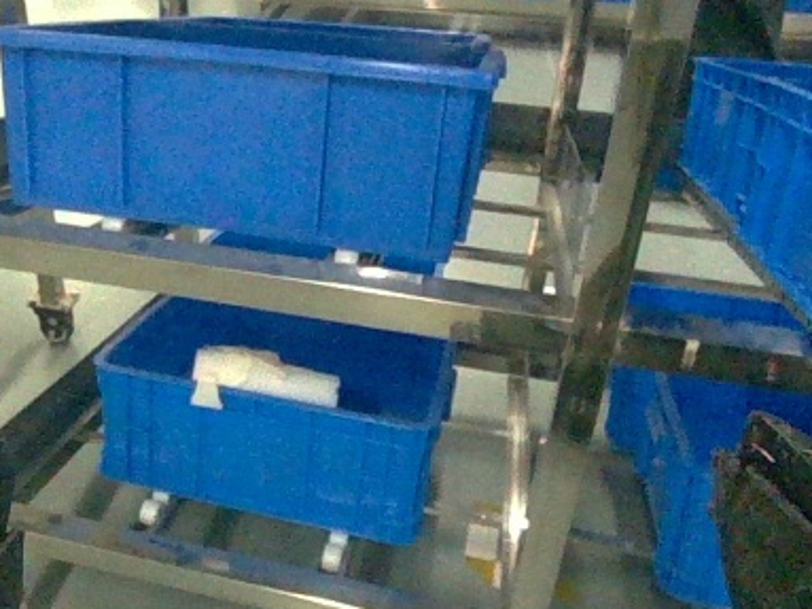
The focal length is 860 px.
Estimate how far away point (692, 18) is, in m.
0.578
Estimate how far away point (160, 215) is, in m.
0.828
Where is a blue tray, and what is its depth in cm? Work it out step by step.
Position in the image: (348, 470)
Endpoints: (102, 389), (432, 444)
Apparent size = √((432 − 102)² + (444 − 389)²) = 335 px
Actual size ≈ 40.6 cm
Distance from the camera = focal length × actual size ÷ apparent size = 860 × 40.6 ÷ 335 = 104.2 cm
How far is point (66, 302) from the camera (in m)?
1.802
